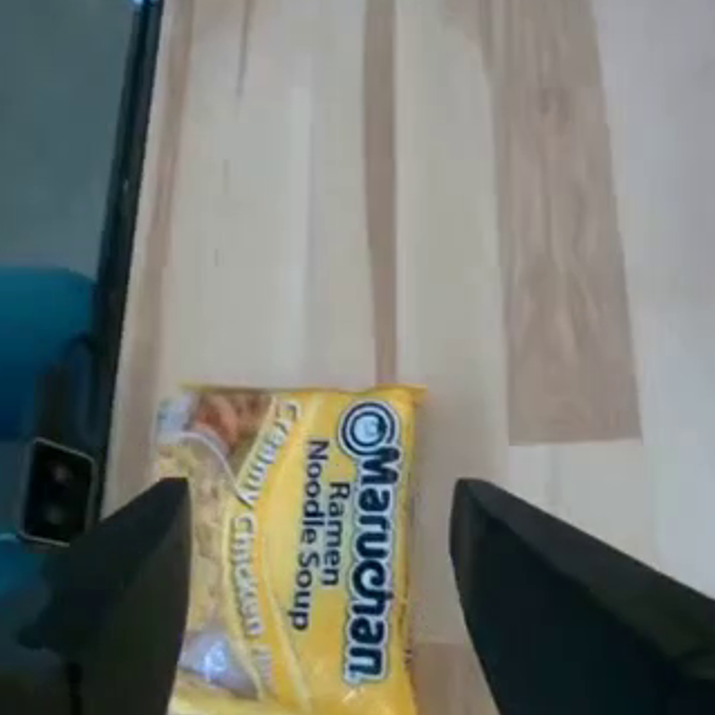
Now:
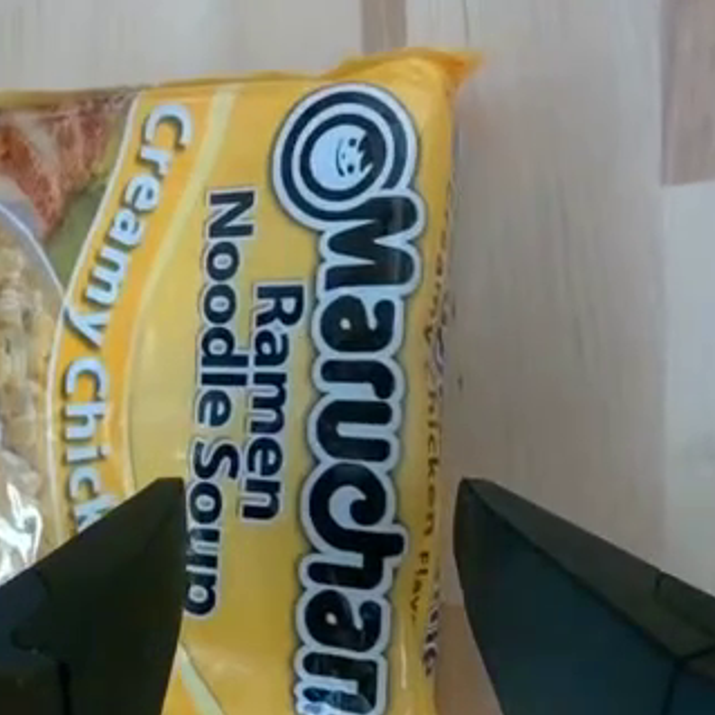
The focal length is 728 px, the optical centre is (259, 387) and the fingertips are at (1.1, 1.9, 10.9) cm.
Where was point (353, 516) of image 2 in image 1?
[371, 583]
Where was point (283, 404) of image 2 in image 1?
[341, 534]
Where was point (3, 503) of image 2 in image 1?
[199, 581]
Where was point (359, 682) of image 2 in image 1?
[374, 660]
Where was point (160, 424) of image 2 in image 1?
[282, 543]
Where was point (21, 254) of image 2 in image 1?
[213, 462]
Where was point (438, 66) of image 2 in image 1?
[409, 393]
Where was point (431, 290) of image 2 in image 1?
[406, 486]
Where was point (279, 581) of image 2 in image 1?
[338, 613]
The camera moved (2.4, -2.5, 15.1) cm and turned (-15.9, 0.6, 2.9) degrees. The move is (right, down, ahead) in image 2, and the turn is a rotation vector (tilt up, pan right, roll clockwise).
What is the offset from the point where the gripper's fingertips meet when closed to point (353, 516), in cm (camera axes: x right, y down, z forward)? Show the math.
Match in image 1: (371, 583)
Lens distortion: small
With the camera's turn undone = (371, 583) rotated by (15.9, -0.6, -2.9) degrees = (364, 371)
Parallax in y = 371 - 516 = -145 px
Pixels from centre = 371 - 387 = -16 px
Depth = (focal length * move down - pixels from centre * move ahead) / parallax = (728 * (-2.5) - (-16) * 15.1) / (-145) = (-1820 - (-241.6)) / (-145) = -1578.4 / (-145) = 10.9 cm
Right of the camera = (x - centre x) * depth / focal length = (353 - 259) * 10.9 / 728 = 1.4 cm
Down from the camera = (y - centre y) * depth / focal length = (516 - 387) * 10.9 / 728 = 1.9 cm
From the fingertips = (right, down, depth) - fingertips = (1.4, 1.9, 10.9) - (1.1, 1.9, 10.9) = (0.3, 0.0, 0.0) cm
Would the fingertips close on that exact spot? yes
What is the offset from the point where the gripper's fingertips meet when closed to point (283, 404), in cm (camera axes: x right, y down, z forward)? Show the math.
Match in image 1: (341, 534)
Lens distortion: small
With the camera's turn undone = (341, 534) rotated by (15.9, -0.6, -2.9) degrees = (334, 326)
Parallax in y = 326 - 404 = -78 px
Pixels from centre = 326 - 387 = -61 px
Depth = (focal length * move down - pixels from centre * move ahead) / parallax = (728 * (-2.5) - (-61) * 15.1) / (-78) = (-1820 - (-921.1)) / (-78) = -898.9 / (-78) = 11.5 cm
Right of the camera = (x - centre x) * depth / focal length = (283 - 259) * 11.5 / 728 = 0.4 cm
Down from the camera = (y - centre y) * depth / focal length = (404 - 387) * 11.5 / 728 = 0.3 cm
From the fingertips = (right, down, depth) - fingertips = (0.4, 0.3, 11.5) - (1.1, 1.9, 10.9) = (-0.7, -1.6, 0.6) cm
Would the fingertips close on that exact spot? maybe
